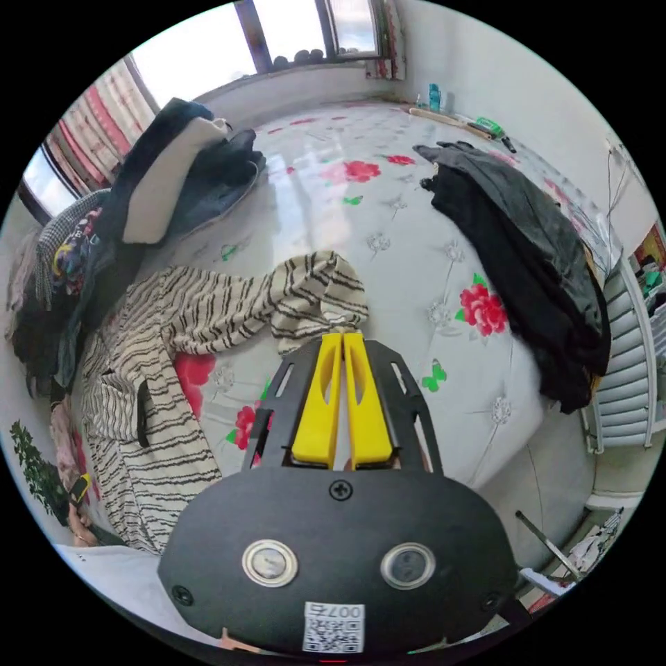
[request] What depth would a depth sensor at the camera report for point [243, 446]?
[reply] ~30.7 centimetres
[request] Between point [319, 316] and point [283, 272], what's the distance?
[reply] ~11.7 centimetres
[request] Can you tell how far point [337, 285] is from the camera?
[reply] ~34.6 centimetres
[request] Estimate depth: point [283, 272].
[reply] ~37.3 centimetres
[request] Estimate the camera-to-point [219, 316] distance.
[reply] ~39.5 centimetres
